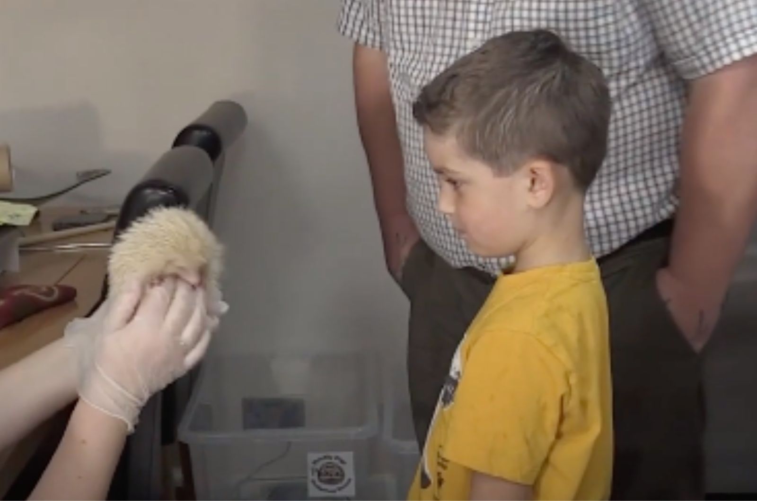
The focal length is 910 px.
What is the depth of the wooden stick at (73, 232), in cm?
157.6
